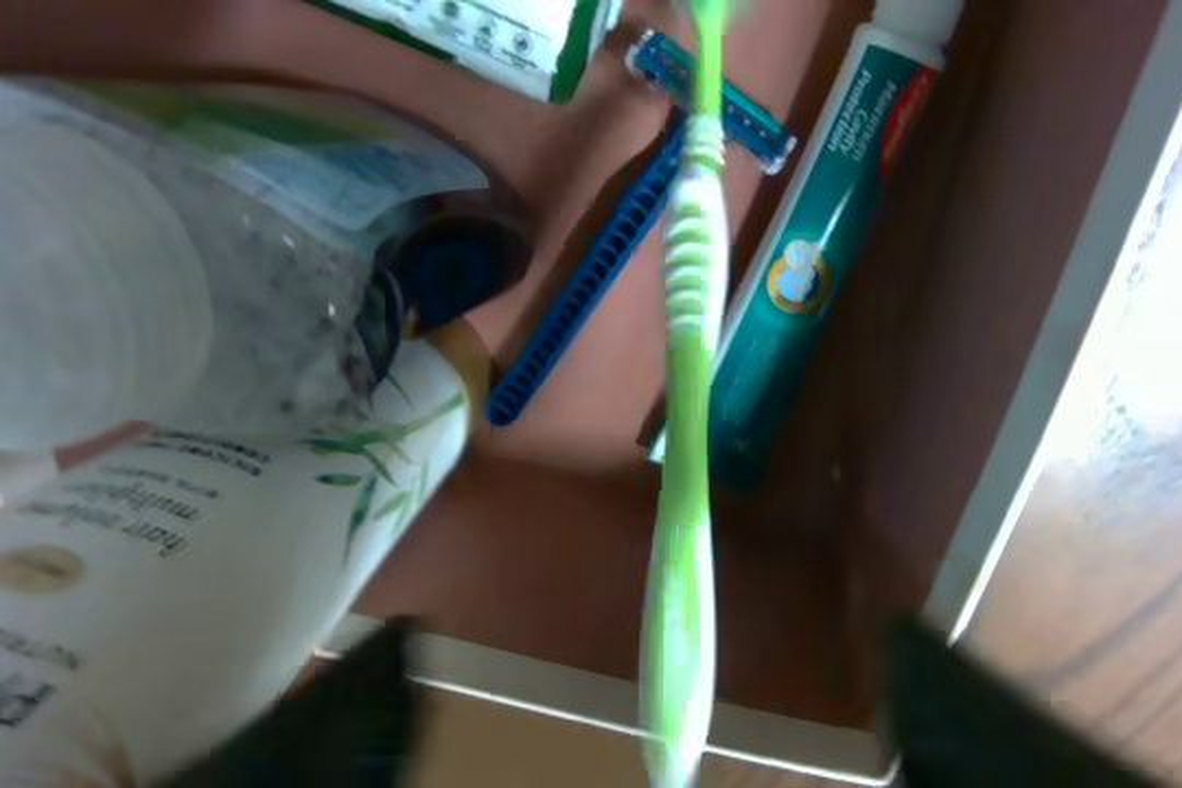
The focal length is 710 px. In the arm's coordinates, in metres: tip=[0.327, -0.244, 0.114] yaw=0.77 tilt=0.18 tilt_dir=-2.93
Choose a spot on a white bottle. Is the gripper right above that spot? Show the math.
White bottle: at (180, 603)
Going straight down, the gripper lands at: (695, 388)
Gap right in the picture ≈ -0.066 m
Gap up in the picture ≈ 0.000 m
Picture right, in the arm's axes = (cos(yaw), sin(yaw)) = (cos(0.77), sin(0.77)) = (0.718, 0.696)
Picture up, in the arm's axes = (-sin(yaw), cos(yaw)) = (-0.696, 0.718)
Move = gap right × picture right + gap up × picture up = -0.066 × (0.718, 0.696) + 0.000 × (-0.696, 0.718) = (-0.047, -0.046) m
Target = tip + move = (0.327, -0.244) + (-0.047, -0.046) = (0.280, -0.290) m
Distance to move = √((-0.047)² + (-0.046)²) = 0.066 m
Lined up (within 0.02 m)? 0.066 ≥ 0.02, so no
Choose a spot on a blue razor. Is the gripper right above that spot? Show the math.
Blue razor: at (596, 276)
Going straight down, the gripper lands at: (695, 388)
Gap right in the picture ≈ -0.029 m
Gap up in the picture ≈ 0.027 m
Picture right, in the arm's axes = (cos(yaw), sin(yaw)) = (cos(0.77), sin(0.77)) = (0.718, 0.696)
Picture up, in the arm's axes = (-sin(yaw), cos(yaw)) = (-0.696, 0.718)
Move = gap right × picture right + gap up × picture up = -0.029 × (0.718, 0.696) + 0.027 × (-0.696, 0.718) = (-0.040, -0.001) m
Target = tip + move = (0.327, -0.244) + (-0.040, -0.001) = (0.287, -0.245) m
Distance to move = √((-0.040)² + (-0.001)²) = 0.040 m
Lined up (within 0.02 m)? 0.040 ≥ 0.02, so no
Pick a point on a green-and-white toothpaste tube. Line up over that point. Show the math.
Green-and-white toothpaste tube: at (832, 230)
Going straight down, the gripper lands at: (695, 388)
Gap right in the picture ≈ 0.030 m
Gap up in the picture ≈ 0.043 m
Picture right, in the arm's axes = (cos(yaw), sin(yaw)) = (cos(0.77), sin(0.77)) = (0.718, 0.696)
Picture up, in the arm's axes = (-sin(yaw), cos(yaw)) = (-0.696, 0.718)
Move = gap right × picture right + gap up × picture up = 0.030 × (0.718, 0.696) + 0.043 × (-0.696, 0.718) = (-0.008, 0.052) m
Target = tip + move = (0.327, -0.244) + (-0.008, 0.052) = (0.319, -0.192) m
Distance to move = √((-0.008)² + 0.052²) = 0.053 m
Lined up before moving (within 0.02 m)? 0.053 ≥ 0.02, so no
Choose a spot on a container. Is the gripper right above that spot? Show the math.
Container: at (1069, 375)
Going straight down, the gripper lands at: (695, 388)
Gap right in the picture ≈ 0.058 m
Gap up in the picture ≈ 0.033 m
Picture right, in the arm's axes = (cos(yaw), sin(yaw)) = (cos(0.77), sin(0.77)) = (0.718, 0.696)
Picture up, in the arm's axes = (-sin(yaw), cos(yaw)) = (-0.696, 0.718)
Move = gap right × picture right + gap up × picture up = 0.058 × (0.718, 0.696) + 0.033 × (-0.696, 0.718) = (0.019, 0.064) m
Target = tip + move = (0.327, -0.244) + (0.019, 0.064) = (0.346, -0.180) m
Distance to move = √(0.019² + 0.064²) = 0.067 m
Lined up (within 0.02 m)? 0.067 ≥ 0.02, so no
